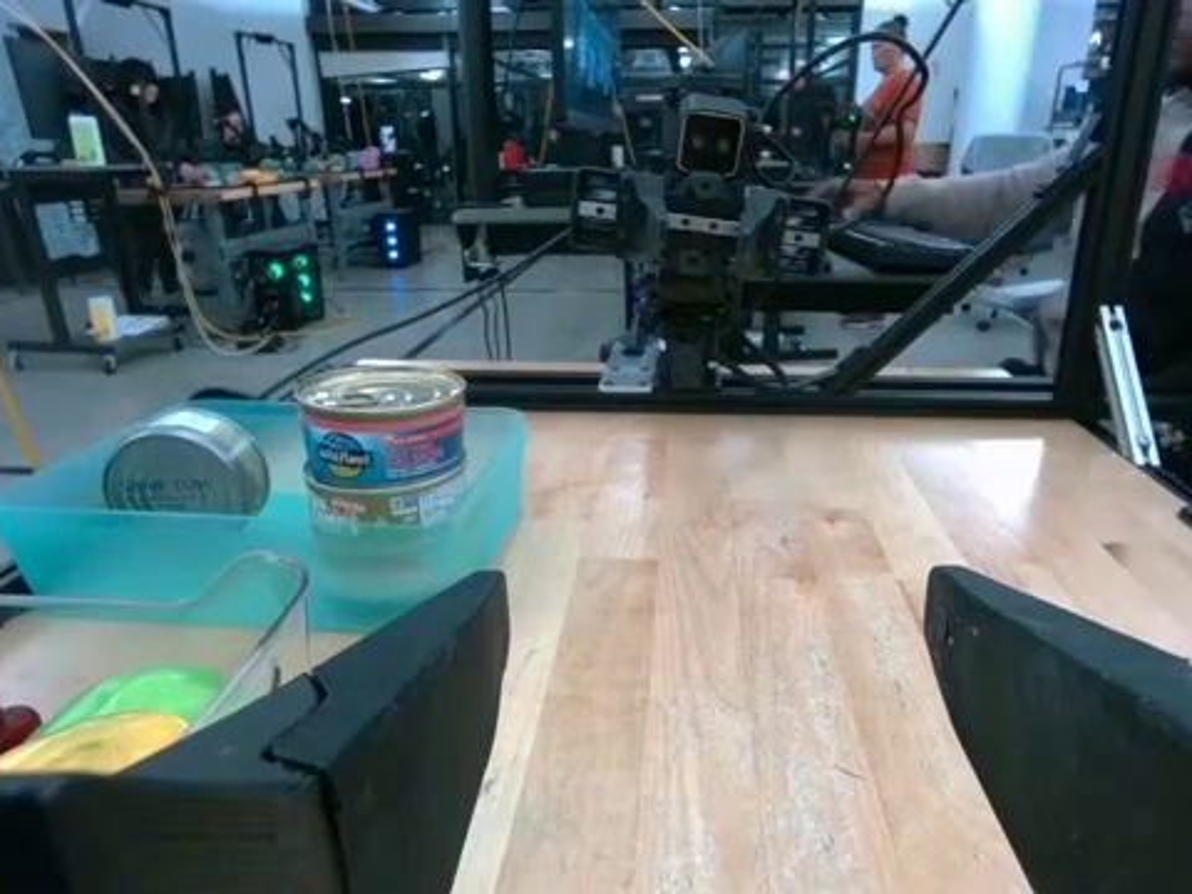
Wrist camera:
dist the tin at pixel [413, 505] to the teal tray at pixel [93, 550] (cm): 16.9
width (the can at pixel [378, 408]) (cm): 8.0
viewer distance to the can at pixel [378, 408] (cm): 40.6
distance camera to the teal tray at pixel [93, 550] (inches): 16.3
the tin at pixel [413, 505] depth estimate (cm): 41.5
